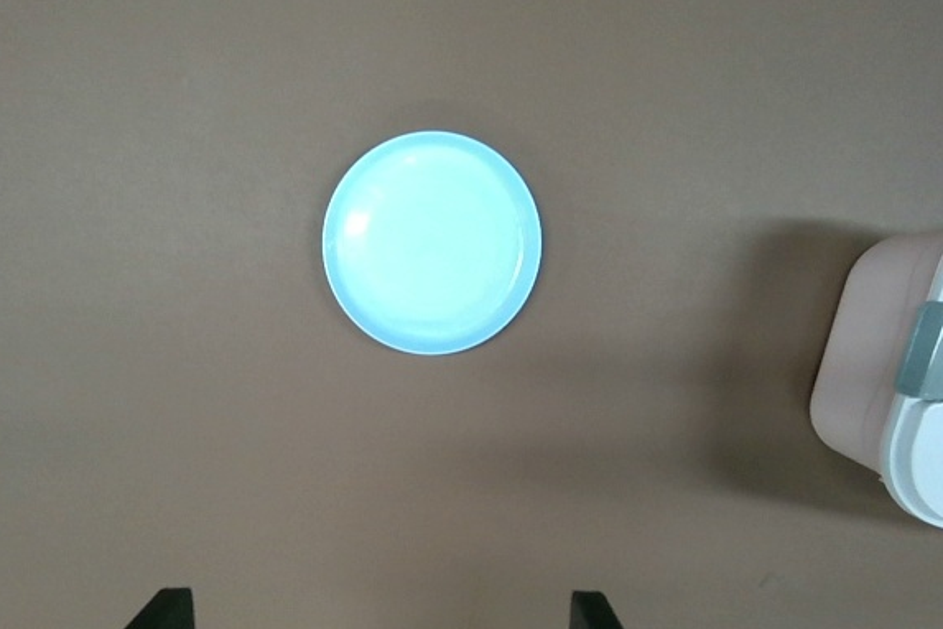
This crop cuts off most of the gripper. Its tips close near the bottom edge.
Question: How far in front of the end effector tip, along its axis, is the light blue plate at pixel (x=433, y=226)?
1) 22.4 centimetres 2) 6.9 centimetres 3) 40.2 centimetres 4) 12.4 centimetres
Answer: 3)

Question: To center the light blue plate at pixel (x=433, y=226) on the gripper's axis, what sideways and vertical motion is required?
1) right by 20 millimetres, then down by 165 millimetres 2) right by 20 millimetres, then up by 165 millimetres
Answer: 2)

